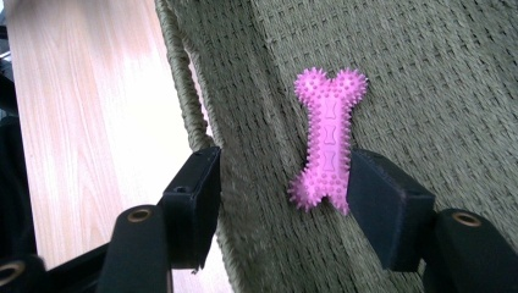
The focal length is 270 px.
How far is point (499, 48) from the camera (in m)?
0.22
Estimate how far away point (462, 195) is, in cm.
20.5
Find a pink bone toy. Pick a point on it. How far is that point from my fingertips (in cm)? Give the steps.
Where the fingertips would meet: pixel (279, 161), depth ~ 11.2 cm
Pink bone toy: pixel (330, 97), depth ~ 21.1 cm
Ahead = object depth - fingertip depth = 21.1 - 11.2 = 9.9 cm
Right of the fingertips ~ 4.8 cm
Down from the fingertips ~ -4.6 cm
Distance = sqrt(ahead**2 + right**2 + down**2) = sqrt(9.9**2 + 4.8**2 + (-4.6)**2) = 11.9 cm
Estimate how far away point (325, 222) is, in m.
0.22
